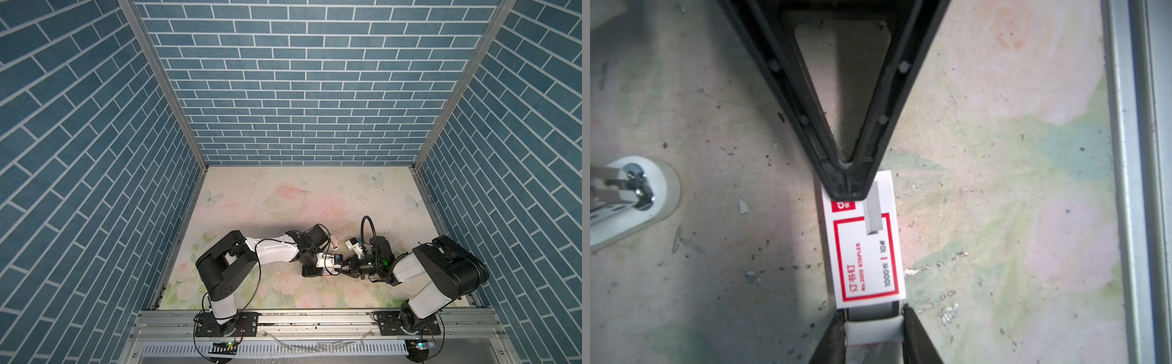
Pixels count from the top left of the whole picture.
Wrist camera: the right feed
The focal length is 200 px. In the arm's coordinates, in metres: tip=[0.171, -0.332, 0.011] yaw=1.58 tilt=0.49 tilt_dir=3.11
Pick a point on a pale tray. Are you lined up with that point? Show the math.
Pale tray: pixel (873, 329)
Going straight down, the gripper lands at: (870, 316)
Gap right in the picture ≈ 0.001 m
Gap up in the picture ≈ -0.002 m
Picture right, in the arm's axes = (cos(yaw), sin(yaw)) = (cos(1.58), sin(1.58)) = (-0.009, 1.000)
Picture up, in the arm's axes = (-sin(yaw), cos(yaw)) = (-1.000, -0.009)
Move = gap right · picture right + gap up · picture up = 0.001 · (-0.009, 1.000) + (-0.002) · (-1.000, -0.009) = (0.002, 0.001) m
New position = tip + move = (0.171, -0.332) + (0.002, 0.001) = (0.173, -0.331) m
Length of the move = √(0.002² + 0.001²) = 0.002 m
Lined up (within 0.02 m)? 0.002 < 0.02, so yes
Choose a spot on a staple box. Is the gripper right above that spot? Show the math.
Staple box: pixel (866, 252)
Going straight down, the gripper lands at: (870, 316)
Gap right in the picture ≈ -0.002 m
Gap up in the picture ≈ 0.028 m
Picture right, in the arm's axes = (cos(yaw), sin(yaw)) = (cos(1.58), sin(1.58)) = (-0.009, 1.000)
Picture up, in the arm's axes = (-sin(yaw), cos(yaw)) = (-1.000, -0.009)
Move = gap right · picture right + gap up · picture up = -0.002 · (-0.009, 1.000) + 0.028 · (-1.000, -0.009) = (-0.028, -0.002) m
New position = tip + move = (0.171, -0.332) + (-0.028, -0.002) = (0.143, -0.334) m
Length of the move = √((-0.028)² + (-0.002)²) = 0.028 m
Lined up (within 0.02 m)? 0.028 ≥ 0.02, so no
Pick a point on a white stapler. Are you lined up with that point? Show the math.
White stapler: pixel (662, 194)
Going straight down, the gripper lands at: (870, 316)
Gap right in the picture ≈ -0.091 m
Gap up in the picture ≈ 0.053 m
Picture right, in the arm's axes = (cos(yaw), sin(yaw)) = (cos(1.58), sin(1.58)) = (-0.009, 1.000)
Picture up, in the arm's axes = (-sin(yaw), cos(yaw)) = (-1.000, -0.009)
Move = gap right · picture right + gap up · picture up = -0.091 · (-0.009, 1.000) + 0.053 · (-1.000, -0.009) = (-0.052, -0.091) m
New position = tip + move = (0.171, -0.332) + (-0.052, -0.091) = (0.119, -0.423) m
Length of the move = √((-0.052)² + (-0.091)²) = 0.105 m
Lined up (within 0.02 m)? 0.105 ≥ 0.02, so no
